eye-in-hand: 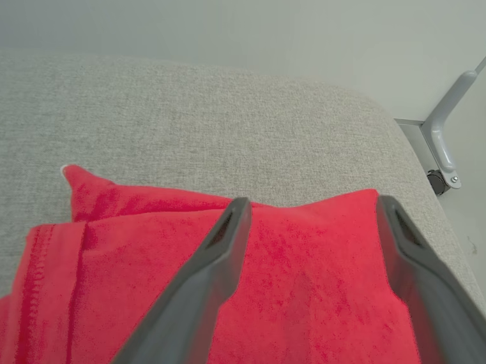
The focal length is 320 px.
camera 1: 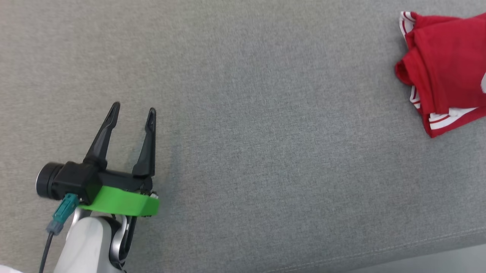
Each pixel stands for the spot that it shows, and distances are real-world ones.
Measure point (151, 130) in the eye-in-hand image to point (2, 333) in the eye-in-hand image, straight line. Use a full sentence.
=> distance from point (151, 130) in the eye-in-hand image to point (2, 333) in the eye-in-hand image is roughly 14.9 cm
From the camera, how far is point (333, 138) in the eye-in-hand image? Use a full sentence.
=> Along the camera's viewing axis, point (333, 138) in the eye-in-hand image is 27.4 cm out.
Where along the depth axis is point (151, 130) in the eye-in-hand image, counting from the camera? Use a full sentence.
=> Point (151, 130) in the eye-in-hand image appears at a camera distance of 24.3 cm.
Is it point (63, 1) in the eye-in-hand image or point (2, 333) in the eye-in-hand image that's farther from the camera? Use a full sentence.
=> From the camera's viewpoint, the farther of point (63, 1) in the eye-in-hand image and point (2, 333) in the eye-in-hand image is point (63, 1) in the eye-in-hand image.
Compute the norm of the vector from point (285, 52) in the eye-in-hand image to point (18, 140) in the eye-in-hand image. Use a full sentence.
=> The 3D distance between point (285, 52) in the eye-in-hand image and point (18, 140) in the eye-in-hand image comes to 49.3 cm.
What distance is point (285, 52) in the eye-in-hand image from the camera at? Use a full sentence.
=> From the lens, point (285, 52) in the eye-in-hand image is about 60.1 cm away.
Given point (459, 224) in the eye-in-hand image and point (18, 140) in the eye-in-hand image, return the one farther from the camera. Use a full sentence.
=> Between point (18, 140) in the eye-in-hand image and point (459, 224) in the eye-in-hand image, the one that lies farther from the camera is point (459, 224) in the eye-in-hand image.
